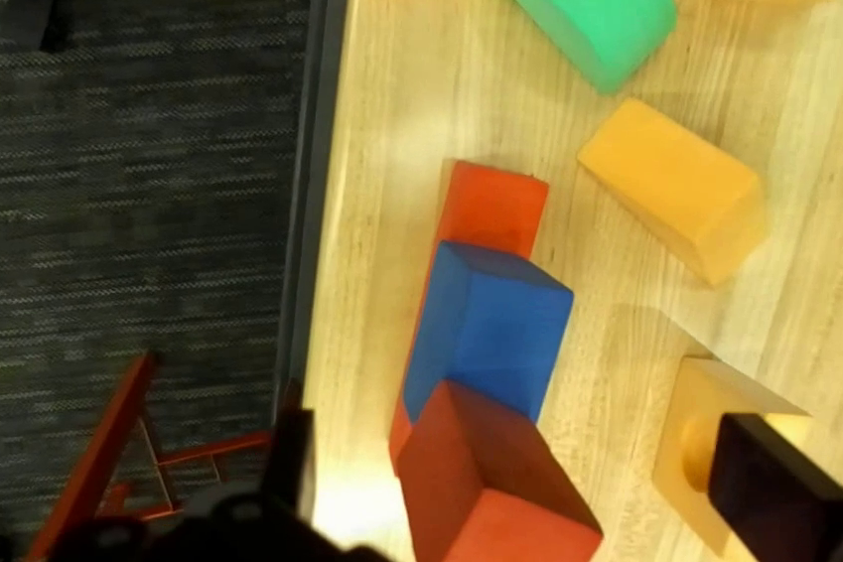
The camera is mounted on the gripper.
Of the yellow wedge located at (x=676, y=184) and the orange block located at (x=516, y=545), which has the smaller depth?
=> Should be the orange block.
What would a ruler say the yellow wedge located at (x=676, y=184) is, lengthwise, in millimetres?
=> It's about 96 millimetres long.
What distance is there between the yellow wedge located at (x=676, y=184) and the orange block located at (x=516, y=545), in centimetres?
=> Close to 20 centimetres.
